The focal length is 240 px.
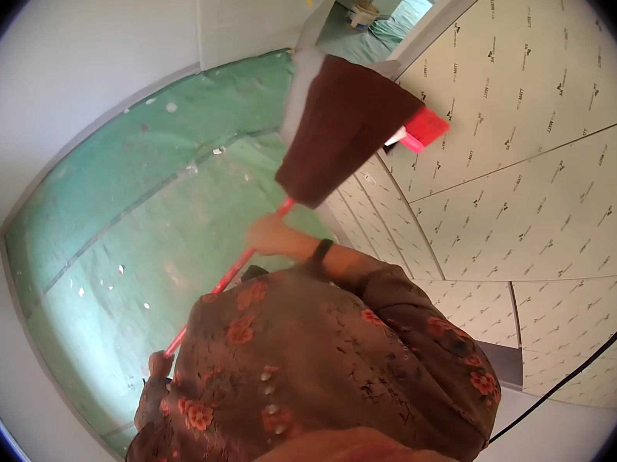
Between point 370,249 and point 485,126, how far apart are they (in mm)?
924

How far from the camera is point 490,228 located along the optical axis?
0.572m

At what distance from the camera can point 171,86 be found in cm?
127.4

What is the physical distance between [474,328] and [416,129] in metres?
0.899

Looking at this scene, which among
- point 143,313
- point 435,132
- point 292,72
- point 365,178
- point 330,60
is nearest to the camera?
point 435,132

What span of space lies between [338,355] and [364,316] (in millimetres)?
57

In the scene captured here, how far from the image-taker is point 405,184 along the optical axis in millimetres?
810

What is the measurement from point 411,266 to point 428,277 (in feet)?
0.335

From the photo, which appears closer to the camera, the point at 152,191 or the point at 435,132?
the point at 435,132

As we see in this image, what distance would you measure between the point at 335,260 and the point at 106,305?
1.550m

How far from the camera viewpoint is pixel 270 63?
4.941ft

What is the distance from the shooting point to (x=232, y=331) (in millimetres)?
258

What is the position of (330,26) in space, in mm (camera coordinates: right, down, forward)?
(200, -1831, 1531)

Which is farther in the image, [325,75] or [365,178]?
[365,178]

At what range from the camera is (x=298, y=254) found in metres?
0.428

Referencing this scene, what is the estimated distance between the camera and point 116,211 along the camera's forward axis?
3.768ft

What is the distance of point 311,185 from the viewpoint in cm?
52.9

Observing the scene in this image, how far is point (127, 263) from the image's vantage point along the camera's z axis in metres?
1.124

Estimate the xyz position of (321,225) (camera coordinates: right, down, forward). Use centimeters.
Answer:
(8.4, -3.4, 150.9)

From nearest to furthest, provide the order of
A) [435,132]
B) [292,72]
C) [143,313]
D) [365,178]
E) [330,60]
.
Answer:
[435,132] → [330,60] → [365,178] → [143,313] → [292,72]

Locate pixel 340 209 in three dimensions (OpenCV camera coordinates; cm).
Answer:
(18.0, -12.2, 134.9)

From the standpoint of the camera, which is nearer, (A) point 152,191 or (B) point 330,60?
(B) point 330,60

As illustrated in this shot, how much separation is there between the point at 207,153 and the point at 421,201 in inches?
48.16
